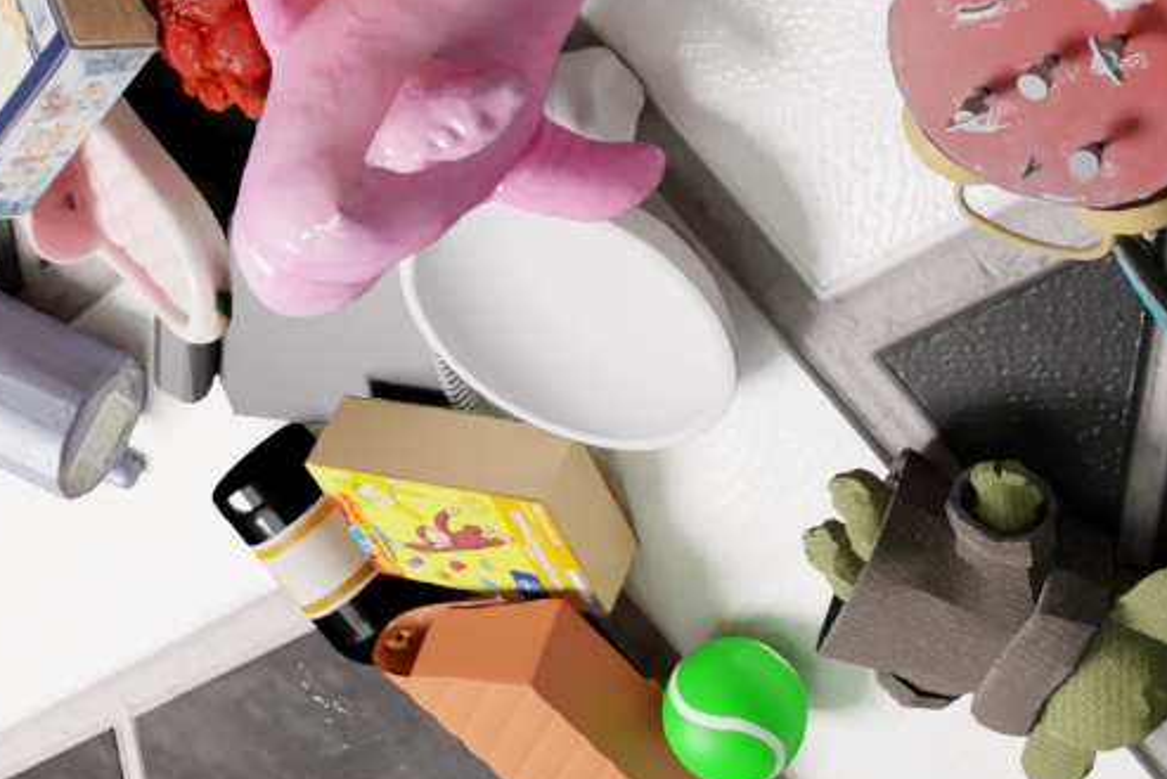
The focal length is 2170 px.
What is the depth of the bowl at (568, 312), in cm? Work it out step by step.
Edge pixels: (416, 325), (731, 325)
Real size: about 13.1 cm
Size in pixels = 731 - 416 = 315 px
Distance from the camera = focal length * real size / size in pixels = 2170 * 13.1 / 315 = 90.2 cm
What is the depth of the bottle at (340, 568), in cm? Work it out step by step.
Edge pixels: (242, 455), (392, 622)
Real size: about 11.1 cm
Size in pixels = sqrt((392 - 242)^2 + (622 - 455)^2) = 224 px
Distance from the camera = focal length * real size / size in pixels = 2170 * 11.1 / 224 = 107.5 cm
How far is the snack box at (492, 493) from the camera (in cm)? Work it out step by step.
Edge pixels: (309, 472), (634, 532)
Real size: about 15.2 cm
Size in pixels = sqrt((634 - 309)^2 + (532 - 472)^2) = 330 px
Distance from the camera = focal length * real size / size in pixels = 2170 * 15.2 / 330 = 100.0 cm
